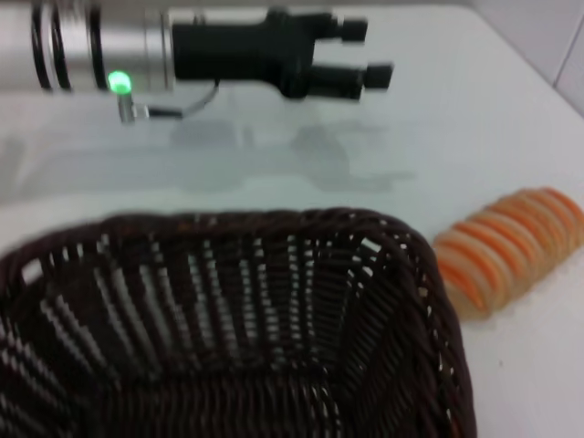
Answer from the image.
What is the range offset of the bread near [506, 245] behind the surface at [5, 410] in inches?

3.9

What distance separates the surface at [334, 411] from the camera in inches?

12.9

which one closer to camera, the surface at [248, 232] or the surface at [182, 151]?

surface at [248, 232]

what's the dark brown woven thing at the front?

it's a wicker basket.

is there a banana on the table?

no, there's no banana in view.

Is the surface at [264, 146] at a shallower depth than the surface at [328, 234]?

No

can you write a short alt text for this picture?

a robot arm with a black gripper reaches over a white table with a dark woven basket and an orange and tan striped item.

